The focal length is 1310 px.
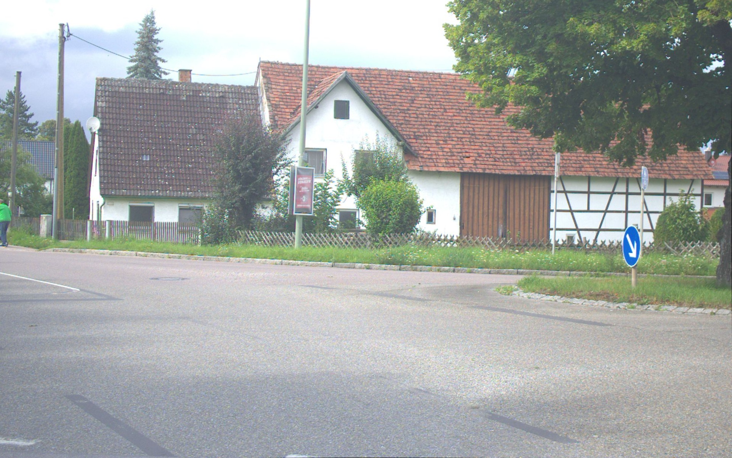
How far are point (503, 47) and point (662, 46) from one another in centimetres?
299

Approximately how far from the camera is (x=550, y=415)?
9.22 metres

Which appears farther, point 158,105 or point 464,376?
point 158,105

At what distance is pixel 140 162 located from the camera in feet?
182

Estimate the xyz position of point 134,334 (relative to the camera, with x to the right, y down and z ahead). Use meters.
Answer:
(-2.51, 1.20, 14.30)

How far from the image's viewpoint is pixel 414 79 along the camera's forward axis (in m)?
61.4

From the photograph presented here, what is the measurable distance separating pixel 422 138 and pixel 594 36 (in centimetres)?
4019

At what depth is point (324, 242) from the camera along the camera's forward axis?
39391 mm

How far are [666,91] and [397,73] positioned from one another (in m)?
38.4

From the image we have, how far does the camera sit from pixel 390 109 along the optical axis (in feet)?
186

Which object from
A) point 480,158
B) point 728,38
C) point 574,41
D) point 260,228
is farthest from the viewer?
point 480,158

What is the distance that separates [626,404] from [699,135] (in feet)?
35.7

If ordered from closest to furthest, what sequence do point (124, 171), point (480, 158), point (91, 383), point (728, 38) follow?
point (91, 383)
point (728, 38)
point (124, 171)
point (480, 158)

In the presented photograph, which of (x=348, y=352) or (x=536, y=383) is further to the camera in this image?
(x=348, y=352)

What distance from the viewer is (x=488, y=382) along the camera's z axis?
35.8ft

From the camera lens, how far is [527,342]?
13.8m

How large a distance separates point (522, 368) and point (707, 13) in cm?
1014

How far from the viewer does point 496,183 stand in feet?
193

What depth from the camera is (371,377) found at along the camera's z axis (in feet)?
36.4

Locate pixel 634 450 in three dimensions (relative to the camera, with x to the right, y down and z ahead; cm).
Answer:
(165, 137, 797)

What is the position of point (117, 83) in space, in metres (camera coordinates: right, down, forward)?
(-10.96, -6.23, 58.15)

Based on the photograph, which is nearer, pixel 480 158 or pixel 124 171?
pixel 124 171

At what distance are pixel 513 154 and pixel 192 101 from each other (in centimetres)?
1463
